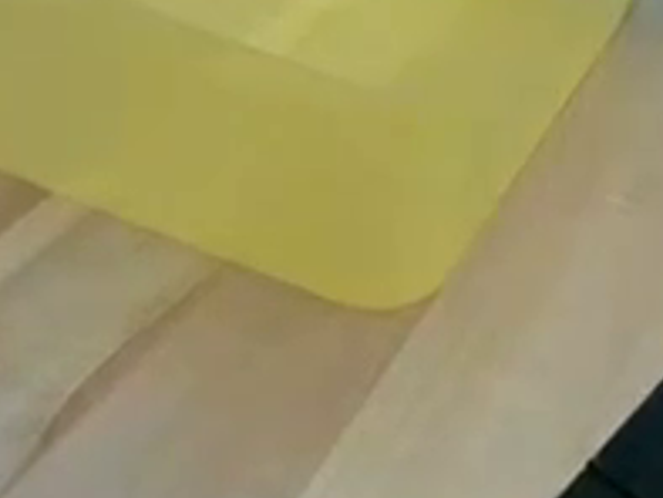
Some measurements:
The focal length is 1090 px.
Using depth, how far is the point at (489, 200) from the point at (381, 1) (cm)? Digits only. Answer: 10.5
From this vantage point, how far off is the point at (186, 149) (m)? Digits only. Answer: 0.236
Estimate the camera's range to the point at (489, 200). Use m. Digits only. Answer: 0.267
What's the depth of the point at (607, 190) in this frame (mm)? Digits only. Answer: 282
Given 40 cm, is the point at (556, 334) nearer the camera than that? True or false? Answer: true
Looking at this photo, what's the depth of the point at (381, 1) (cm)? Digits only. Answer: 34.5
